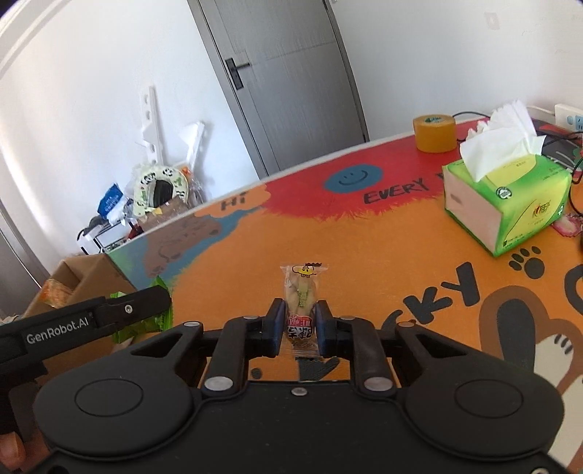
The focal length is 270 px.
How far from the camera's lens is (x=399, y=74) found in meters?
1.05

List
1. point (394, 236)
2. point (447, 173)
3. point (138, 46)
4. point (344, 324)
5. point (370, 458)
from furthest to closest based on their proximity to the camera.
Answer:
point (138, 46) > point (394, 236) > point (447, 173) > point (344, 324) > point (370, 458)

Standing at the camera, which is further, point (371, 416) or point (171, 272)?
point (171, 272)

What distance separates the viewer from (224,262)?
1.141 feet

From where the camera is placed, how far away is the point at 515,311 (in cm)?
16.4

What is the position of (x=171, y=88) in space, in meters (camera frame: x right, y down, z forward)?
(-0.860, -1.019, 1.468)

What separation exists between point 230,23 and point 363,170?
5.432 ft

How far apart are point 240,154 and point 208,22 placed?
3.264ft

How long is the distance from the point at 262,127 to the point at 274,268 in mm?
1670

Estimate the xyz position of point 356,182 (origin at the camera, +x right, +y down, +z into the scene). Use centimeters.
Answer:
(8.7, -9.0, 40.4)

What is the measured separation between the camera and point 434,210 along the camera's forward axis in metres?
0.29

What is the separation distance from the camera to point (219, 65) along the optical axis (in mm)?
1458

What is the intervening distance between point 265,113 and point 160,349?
6.124 ft

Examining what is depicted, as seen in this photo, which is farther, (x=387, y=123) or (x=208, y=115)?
(x=208, y=115)

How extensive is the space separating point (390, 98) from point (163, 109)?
4.743 feet

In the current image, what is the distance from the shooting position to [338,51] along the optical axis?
59.83 inches

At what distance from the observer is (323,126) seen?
5.956ft

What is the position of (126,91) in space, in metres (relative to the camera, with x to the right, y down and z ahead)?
(-1.196, -1.037, 1.393)

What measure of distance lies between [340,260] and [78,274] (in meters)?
0.37

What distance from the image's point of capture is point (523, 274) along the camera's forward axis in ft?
0.60

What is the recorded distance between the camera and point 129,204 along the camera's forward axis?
1568mm

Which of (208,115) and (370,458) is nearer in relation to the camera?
(370,458)

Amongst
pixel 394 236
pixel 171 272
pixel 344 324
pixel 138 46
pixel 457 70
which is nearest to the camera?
pixel 344 324
